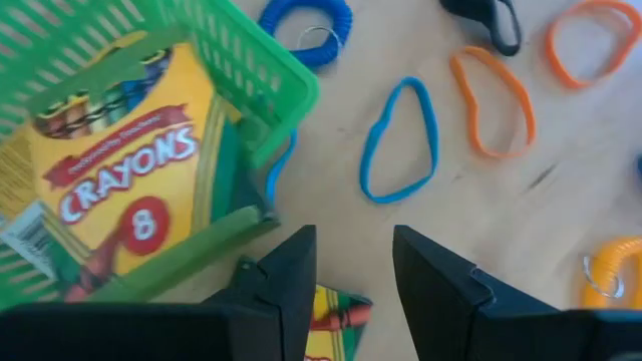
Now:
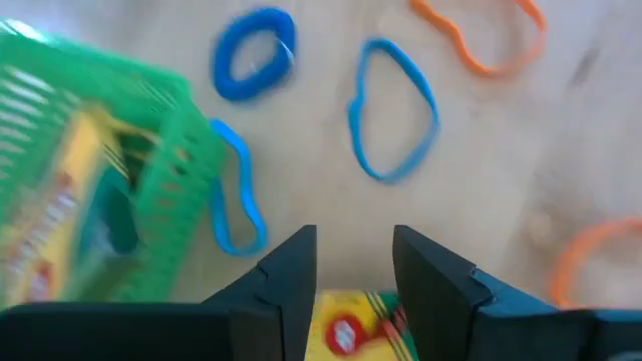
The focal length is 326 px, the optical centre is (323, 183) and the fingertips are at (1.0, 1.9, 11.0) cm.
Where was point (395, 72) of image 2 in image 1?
[416, 114]
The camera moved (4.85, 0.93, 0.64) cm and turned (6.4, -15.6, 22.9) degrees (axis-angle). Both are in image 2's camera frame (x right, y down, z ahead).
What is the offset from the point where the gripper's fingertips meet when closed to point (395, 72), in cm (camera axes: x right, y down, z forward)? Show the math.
In image 1: (416, 114)
Lens distortion: small
With the camera's turn undone = (416, 114) rotated by (-6.4, 15.6, -22.9) degrees = (485, 93)
Disparity in x = 485 − 395 = 90 px
Pixels from centre = 485 − 323 = 162 px
Depth = (focal length × move right − pixels from centre × move ahead) ÷ disparity = (326 × 4.85 − 162 × 0.64) ÷ 90 = (1581.1 − 103.68) ÷ 90 = 1477.42 ÷ 90 = 16.4 cm
Right of the camera = (x − centre x) × depth ÷ focal length = (395 − 323) × 16.4 ÷ 326 = 3.6 cm
Down from the camera = (y − centre y) × depth ÷ focal length = (72 − 183) × 16.4 ÷ 326 = -5.6 cm
Offset = (right, down, depth) − fingertips = (3.6, -5.6, 16.4) − (1.0, 1.9, 11.0) = (2.6, -7.5, 5.4) cm
Would closing now pinch that exact spot? no
